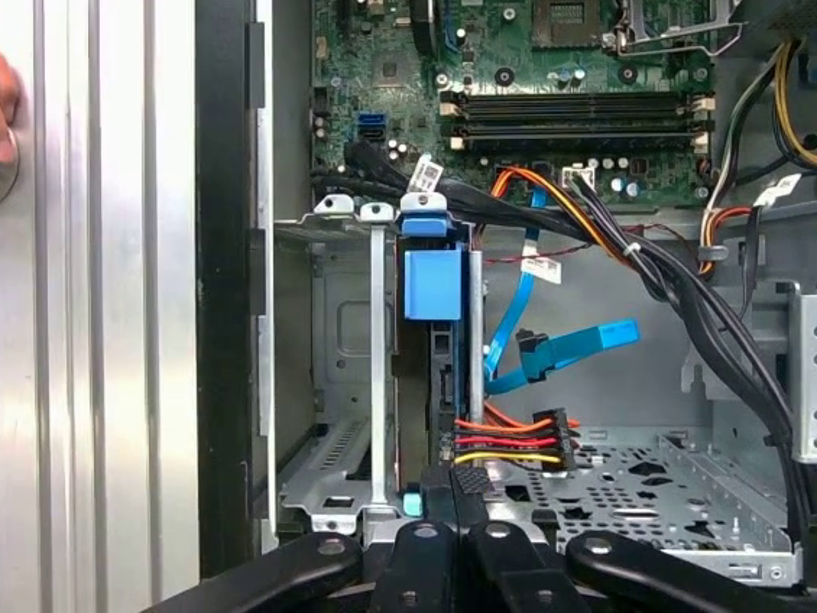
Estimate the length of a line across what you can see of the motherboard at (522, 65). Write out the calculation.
Actual span: about 24.4 cm
Opposite edges: (314, 65), (712, 65)
Apparent span = 712 - 314 = 398 px
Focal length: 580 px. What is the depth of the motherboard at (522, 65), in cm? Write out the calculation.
Depth = focal length * actual span / apparent span = 580 * 24.4 / 398 = 35.6 cm
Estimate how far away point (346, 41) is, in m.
0.360
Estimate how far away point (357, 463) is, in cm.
27.5
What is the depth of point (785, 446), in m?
0.232
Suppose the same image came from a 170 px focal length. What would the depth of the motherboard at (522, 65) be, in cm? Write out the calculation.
Depth = focal length * actual span / apparent span = 170 * 24.4 / 398 = 10.4 cm
